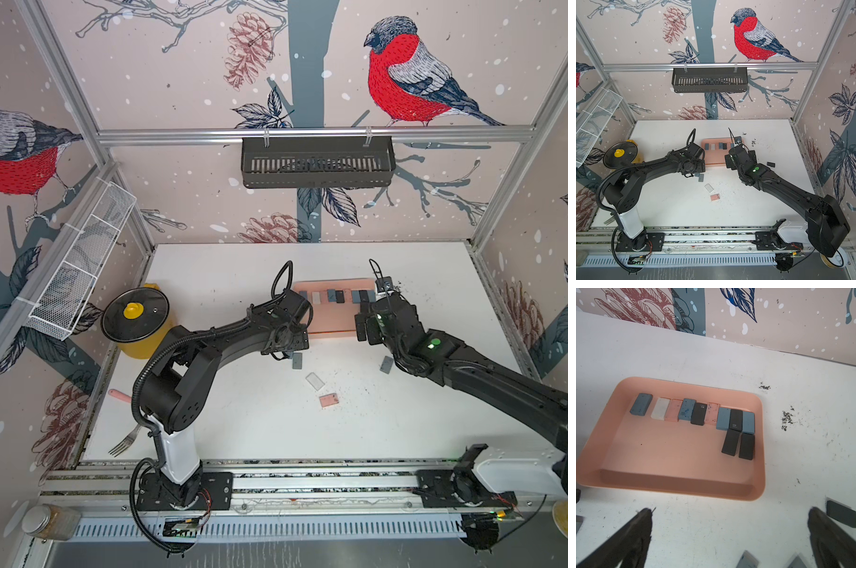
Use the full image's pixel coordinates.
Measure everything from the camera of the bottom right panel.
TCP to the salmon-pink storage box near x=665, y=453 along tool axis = 164 mm.
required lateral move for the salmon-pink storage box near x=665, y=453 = Left.
